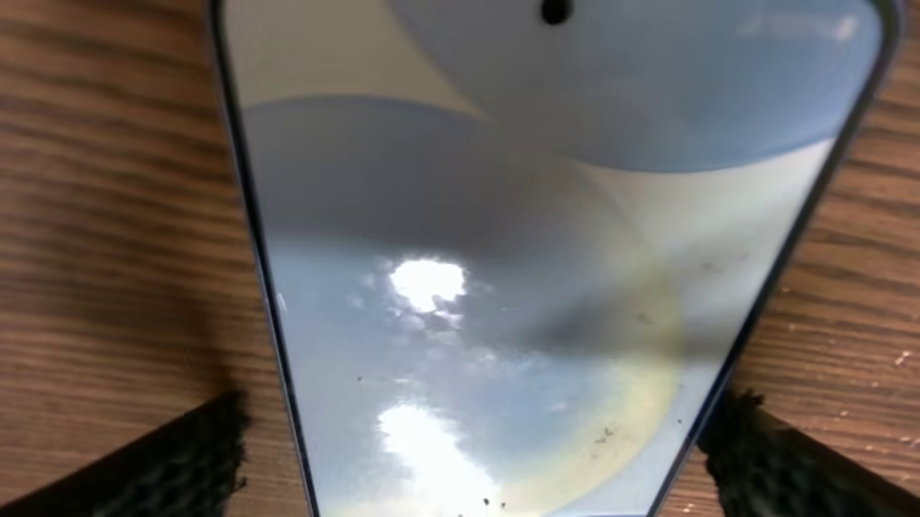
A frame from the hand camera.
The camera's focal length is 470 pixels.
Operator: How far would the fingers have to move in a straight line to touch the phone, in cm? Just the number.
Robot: 5.7
